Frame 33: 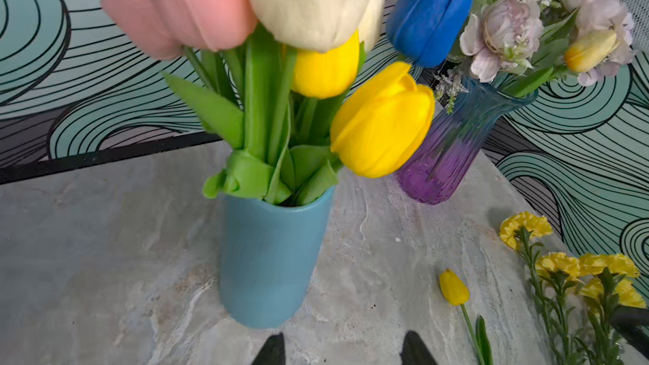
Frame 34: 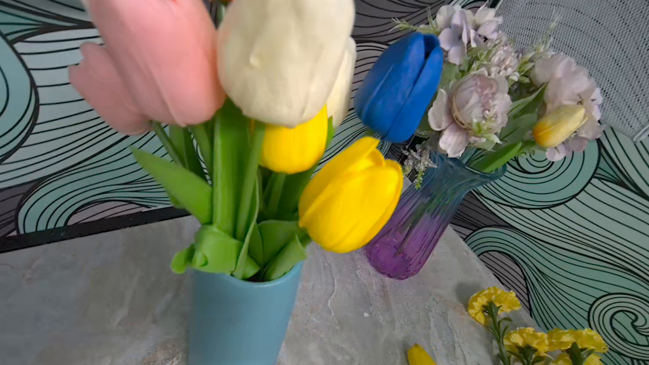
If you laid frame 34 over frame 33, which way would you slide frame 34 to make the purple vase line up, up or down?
Up
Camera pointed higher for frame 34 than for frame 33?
Yes
